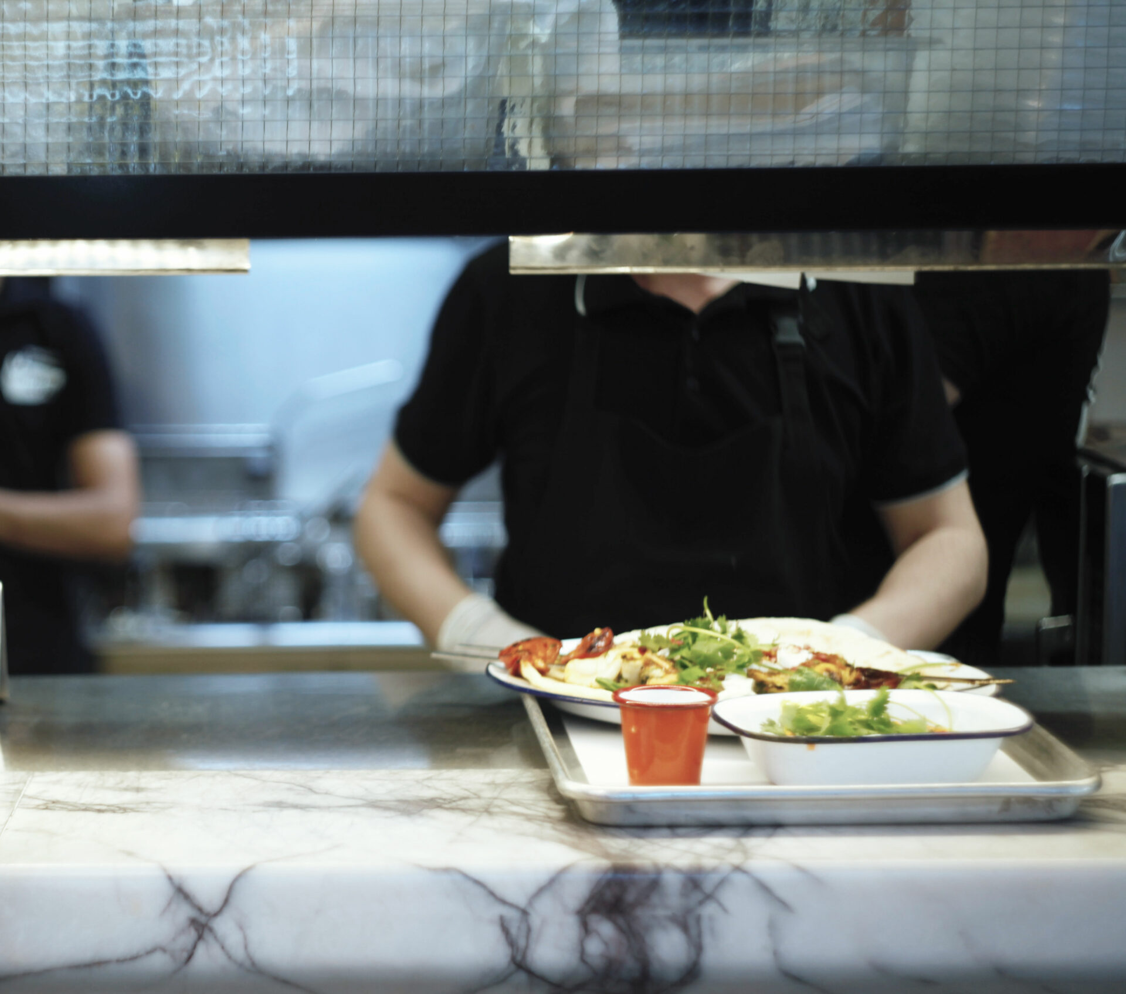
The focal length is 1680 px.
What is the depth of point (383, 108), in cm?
98.0
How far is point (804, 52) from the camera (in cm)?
97.2
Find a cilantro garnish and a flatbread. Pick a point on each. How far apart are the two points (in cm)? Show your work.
Cilantro garnish: at (845, 718), depth ≈ 93.1 cm
Flatbread: at (767, 635), depth ≈ 115.6 cm
Difference in the image plane ≈ 3.2 cm
Depth difference = 115.6 - 93.1 = 22.5 cm
Total distance = √(difference in the image plane² + depth difference²) = √(3.2² + 22.5²) = 22.7 cm
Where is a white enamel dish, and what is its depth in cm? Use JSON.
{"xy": [715, 728], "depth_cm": 102.3}
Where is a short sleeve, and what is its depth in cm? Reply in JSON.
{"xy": [455, 385], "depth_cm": 152.0}
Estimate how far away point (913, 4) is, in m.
0.970
